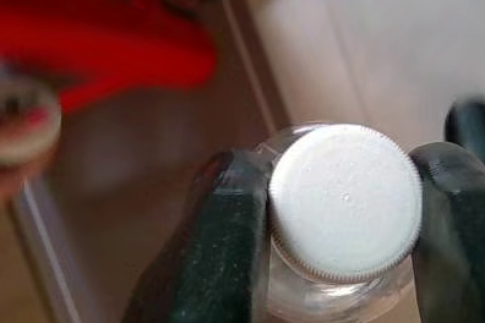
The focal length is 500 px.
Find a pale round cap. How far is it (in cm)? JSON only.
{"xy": [345, 185], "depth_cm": 8.4}
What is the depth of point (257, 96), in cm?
67.8
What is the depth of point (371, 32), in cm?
64.4
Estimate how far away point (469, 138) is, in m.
0.606
